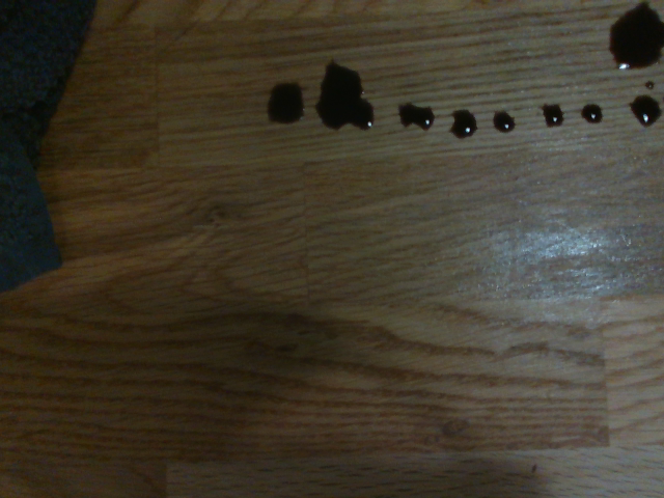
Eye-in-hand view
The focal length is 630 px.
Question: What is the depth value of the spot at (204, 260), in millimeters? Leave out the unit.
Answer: 236

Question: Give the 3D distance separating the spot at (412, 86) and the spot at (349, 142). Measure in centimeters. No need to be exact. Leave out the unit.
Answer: 3

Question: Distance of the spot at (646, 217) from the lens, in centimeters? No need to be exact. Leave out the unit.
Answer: 24

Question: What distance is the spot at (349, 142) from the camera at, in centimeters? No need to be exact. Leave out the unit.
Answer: 24

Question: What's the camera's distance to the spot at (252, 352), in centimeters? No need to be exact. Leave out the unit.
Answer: 23

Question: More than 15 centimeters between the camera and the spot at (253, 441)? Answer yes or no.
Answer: Yes.

